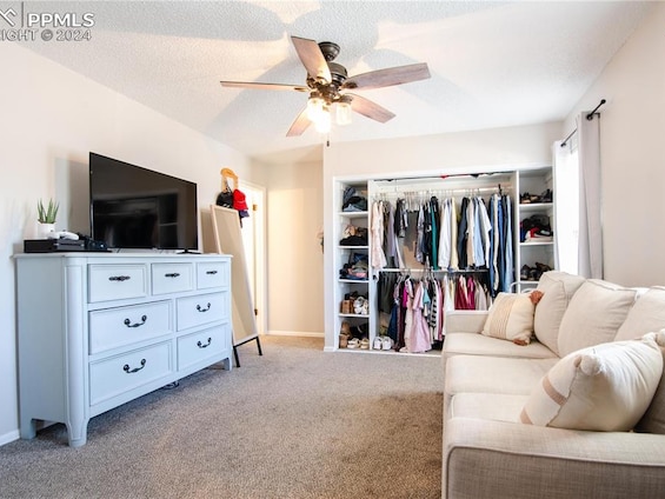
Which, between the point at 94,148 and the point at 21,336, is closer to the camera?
the point at 21,336

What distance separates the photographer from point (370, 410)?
2.43 meters

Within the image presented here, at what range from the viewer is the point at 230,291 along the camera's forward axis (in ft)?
11.1

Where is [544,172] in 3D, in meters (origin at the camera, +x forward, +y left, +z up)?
(3.87, -2.20, 0.80)

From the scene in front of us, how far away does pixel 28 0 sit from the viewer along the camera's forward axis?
1.77 meters

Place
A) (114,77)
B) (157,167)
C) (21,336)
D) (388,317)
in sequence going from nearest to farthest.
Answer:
(21,336)
(114,77)
(157,167)
(388,317)

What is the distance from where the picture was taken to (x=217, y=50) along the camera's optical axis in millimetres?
2190

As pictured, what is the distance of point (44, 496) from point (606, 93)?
385 centimetres

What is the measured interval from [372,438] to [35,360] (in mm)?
1938

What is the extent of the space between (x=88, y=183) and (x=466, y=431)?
106 inches

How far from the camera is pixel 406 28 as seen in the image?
202 centimetres

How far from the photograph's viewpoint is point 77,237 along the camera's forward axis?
218 cm

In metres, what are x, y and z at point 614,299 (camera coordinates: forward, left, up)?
(1.56, -1.18, -0.21)

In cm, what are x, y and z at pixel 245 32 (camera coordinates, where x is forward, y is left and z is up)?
(201, 48, 120)

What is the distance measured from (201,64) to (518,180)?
3121 mm

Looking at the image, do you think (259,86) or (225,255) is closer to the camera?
(259,86)

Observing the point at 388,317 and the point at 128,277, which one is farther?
the point at 388,317

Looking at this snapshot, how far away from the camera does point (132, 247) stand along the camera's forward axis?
259 cm

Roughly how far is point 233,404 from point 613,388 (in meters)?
2.27

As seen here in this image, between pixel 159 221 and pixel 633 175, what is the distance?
10.4 ft

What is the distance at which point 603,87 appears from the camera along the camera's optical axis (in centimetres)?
257

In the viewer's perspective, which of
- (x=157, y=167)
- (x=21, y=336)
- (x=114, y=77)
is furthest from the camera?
(x=157, y=167)

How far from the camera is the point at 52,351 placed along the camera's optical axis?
6.53 feet
